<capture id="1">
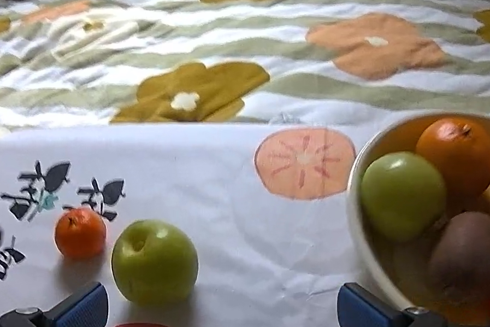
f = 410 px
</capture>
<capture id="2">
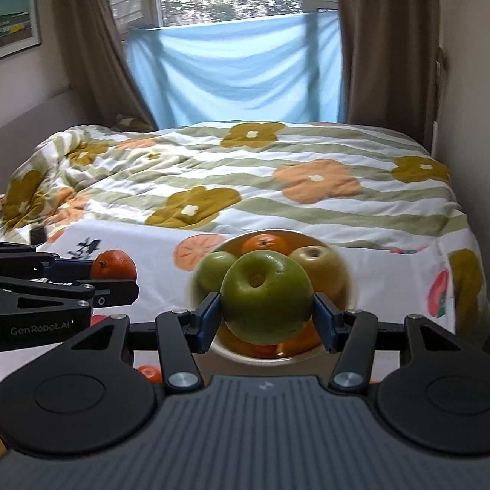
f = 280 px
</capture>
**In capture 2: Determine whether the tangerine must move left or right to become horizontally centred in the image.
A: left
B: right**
B

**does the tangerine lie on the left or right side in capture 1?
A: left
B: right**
B

